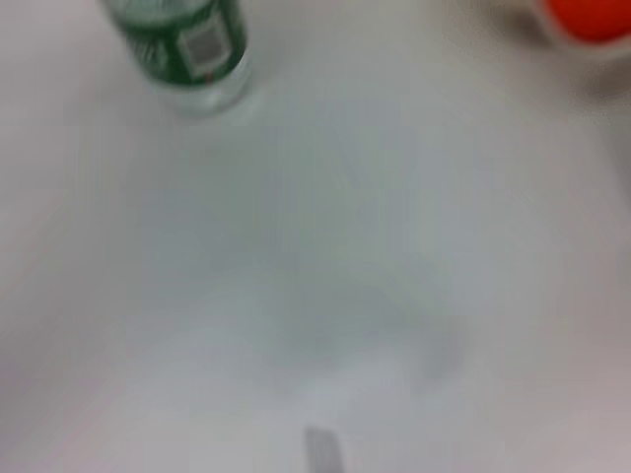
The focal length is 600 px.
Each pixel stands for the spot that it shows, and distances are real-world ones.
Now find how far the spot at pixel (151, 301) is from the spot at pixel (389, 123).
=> 15.3 centimeters
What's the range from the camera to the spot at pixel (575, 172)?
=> 30.5 centimeters
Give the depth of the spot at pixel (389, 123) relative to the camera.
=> 31.8 centimeters
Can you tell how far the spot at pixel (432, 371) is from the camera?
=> 27.6 centimeters
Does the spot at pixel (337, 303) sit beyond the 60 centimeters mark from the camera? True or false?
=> False
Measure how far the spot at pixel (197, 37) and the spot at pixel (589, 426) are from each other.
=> 24.3 centimeters
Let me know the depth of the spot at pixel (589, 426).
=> 26.7 centimeters
